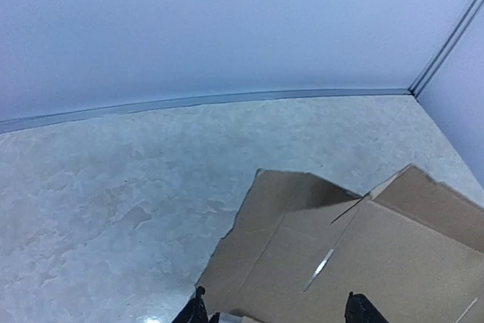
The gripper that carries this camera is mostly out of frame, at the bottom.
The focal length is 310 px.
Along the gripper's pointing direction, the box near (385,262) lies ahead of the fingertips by 149 mm.
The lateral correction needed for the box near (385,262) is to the right.
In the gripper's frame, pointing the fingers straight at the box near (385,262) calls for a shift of 115 mm right and 135 mm down.
